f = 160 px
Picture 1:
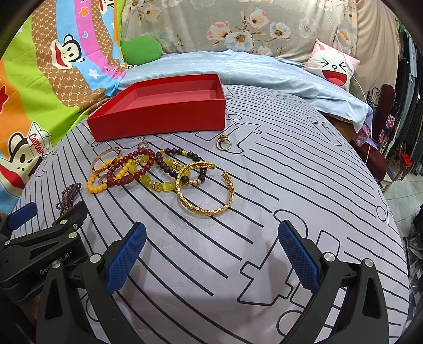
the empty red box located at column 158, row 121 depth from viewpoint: 227 mm
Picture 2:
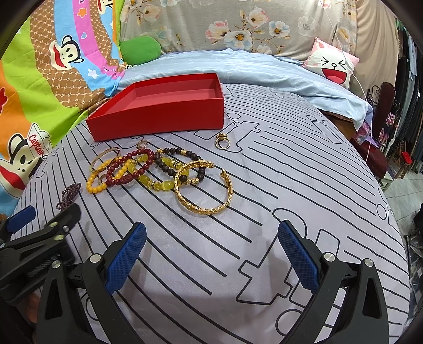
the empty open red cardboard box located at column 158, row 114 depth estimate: 219 mm
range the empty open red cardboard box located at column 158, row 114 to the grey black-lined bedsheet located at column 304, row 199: 221 mm
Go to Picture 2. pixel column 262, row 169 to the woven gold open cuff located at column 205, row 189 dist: 72 mm
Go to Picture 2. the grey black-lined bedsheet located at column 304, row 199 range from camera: 155 mm
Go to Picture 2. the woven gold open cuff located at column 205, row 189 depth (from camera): 170 mm
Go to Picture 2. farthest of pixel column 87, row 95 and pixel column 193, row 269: Pixel column 87, row 95
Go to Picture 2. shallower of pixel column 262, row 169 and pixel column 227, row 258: Pixel column 227, row 258
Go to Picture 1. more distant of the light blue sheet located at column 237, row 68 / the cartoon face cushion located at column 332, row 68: The cartoon face cushion
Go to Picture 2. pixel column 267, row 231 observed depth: 134 mm
